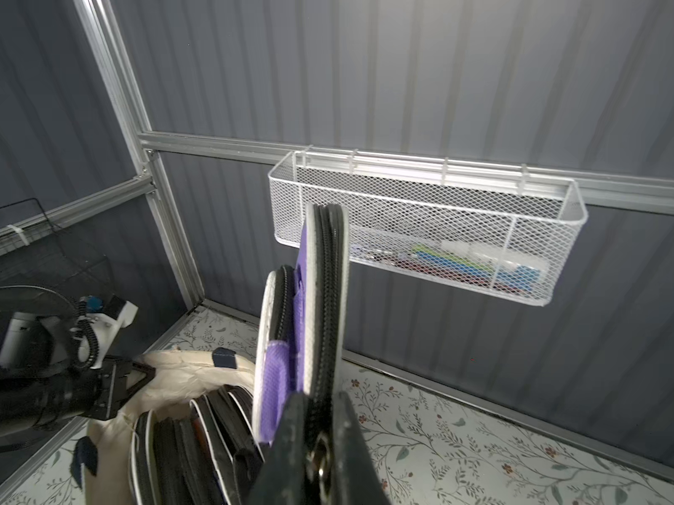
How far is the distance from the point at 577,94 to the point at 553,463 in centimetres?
57.2

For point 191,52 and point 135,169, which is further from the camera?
point 135,169

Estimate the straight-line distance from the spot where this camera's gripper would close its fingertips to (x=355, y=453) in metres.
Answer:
0.03

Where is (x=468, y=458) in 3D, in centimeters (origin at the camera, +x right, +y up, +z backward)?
(24.1, -35.3, -54.1)

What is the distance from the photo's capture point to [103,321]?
36.7 cm

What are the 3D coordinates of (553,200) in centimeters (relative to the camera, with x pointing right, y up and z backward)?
(28.6, 6.5, -38.9)

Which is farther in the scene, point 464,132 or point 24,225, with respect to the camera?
point 24,225

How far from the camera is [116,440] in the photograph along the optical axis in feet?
1.23

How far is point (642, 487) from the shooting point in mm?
511

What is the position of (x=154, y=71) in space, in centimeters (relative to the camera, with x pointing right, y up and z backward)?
(-38.5, 35.6, -57.3)

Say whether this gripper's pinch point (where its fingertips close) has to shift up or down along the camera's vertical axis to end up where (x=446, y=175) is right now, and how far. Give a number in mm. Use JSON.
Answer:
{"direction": "up", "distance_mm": 156}

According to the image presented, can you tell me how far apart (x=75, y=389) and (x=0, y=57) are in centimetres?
52.9

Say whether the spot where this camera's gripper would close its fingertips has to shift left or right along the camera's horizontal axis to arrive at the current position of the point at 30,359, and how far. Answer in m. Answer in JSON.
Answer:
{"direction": "left", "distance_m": 0.305}

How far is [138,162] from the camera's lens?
672 mm

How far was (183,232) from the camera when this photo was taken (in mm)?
780

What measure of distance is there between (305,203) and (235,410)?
30.9 cm

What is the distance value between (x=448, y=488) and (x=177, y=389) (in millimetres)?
480

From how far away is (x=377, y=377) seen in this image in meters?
0.67

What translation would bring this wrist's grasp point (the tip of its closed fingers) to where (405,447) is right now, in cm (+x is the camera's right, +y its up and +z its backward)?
(13.3, -29.7, -45.5)

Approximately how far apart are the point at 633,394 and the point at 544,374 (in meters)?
0.12

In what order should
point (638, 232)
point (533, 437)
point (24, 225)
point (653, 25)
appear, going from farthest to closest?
1. point (533, 437)
2. point (24, 225)
3. point (638, 232)
4. point (653, 25)

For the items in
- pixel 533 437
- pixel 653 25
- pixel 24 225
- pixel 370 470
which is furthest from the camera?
pixel 533 437

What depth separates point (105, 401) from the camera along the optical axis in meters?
0.34

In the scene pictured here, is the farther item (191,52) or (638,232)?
(191,52)

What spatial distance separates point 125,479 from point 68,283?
42.2 centimetres

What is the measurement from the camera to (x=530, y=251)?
13.46 inches

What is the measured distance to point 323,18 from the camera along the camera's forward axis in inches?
16.19
